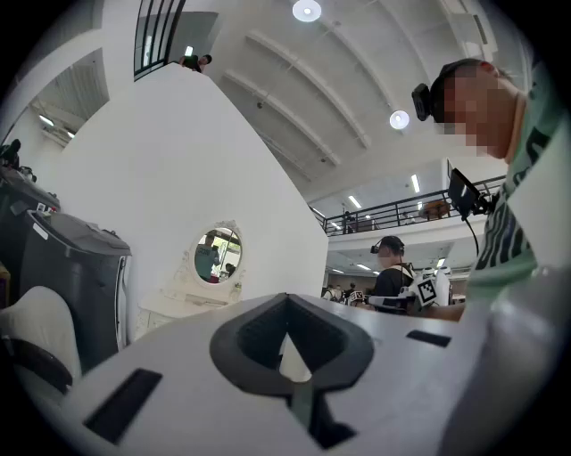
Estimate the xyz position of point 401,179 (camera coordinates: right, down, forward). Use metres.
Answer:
(4.803, -2.022, 4.348)

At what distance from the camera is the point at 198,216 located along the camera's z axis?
1.160 meters

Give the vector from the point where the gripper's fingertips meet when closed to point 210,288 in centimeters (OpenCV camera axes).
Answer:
(-72.1, 51.7, 101.0)

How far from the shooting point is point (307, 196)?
6421 mm

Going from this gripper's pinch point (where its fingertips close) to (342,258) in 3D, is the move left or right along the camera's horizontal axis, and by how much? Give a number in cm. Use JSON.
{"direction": "right", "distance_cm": 234.0}

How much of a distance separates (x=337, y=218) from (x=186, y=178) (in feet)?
17.116

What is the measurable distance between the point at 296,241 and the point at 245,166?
1216 mm

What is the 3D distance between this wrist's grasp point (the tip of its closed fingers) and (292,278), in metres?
1.751

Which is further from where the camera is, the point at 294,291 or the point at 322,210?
the point at 322,210

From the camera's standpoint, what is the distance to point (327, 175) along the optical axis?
601.0 centimetres

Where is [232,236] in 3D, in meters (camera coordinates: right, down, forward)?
(-0.559, 0.087, 1.367)

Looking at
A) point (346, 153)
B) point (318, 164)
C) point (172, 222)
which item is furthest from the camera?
point (318, 164)

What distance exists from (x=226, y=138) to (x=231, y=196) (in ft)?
2.695

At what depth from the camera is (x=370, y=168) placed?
4.629 m

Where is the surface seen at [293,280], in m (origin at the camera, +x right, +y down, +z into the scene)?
(0.105, 0.704, 1.751)

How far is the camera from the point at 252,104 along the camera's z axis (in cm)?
381.2

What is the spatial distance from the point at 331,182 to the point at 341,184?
0.542 metres

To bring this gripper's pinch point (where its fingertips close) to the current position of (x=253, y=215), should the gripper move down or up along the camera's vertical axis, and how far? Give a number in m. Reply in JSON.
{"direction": "up", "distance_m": 0.208}

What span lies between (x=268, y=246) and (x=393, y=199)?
6533 mm

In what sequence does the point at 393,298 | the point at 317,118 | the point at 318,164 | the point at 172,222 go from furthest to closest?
the point at 318,164
the point at 317,118
the point at 172,222
the point at 393,298

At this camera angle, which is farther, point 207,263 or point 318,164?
point 318,164

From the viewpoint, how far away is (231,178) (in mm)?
1430

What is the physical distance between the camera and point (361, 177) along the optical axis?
4835 millimetres

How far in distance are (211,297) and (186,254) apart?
450mm

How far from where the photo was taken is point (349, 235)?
4.135 m

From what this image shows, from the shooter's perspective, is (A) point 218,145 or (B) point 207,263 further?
(A) point 218,145

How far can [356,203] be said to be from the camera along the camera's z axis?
609.9 cm
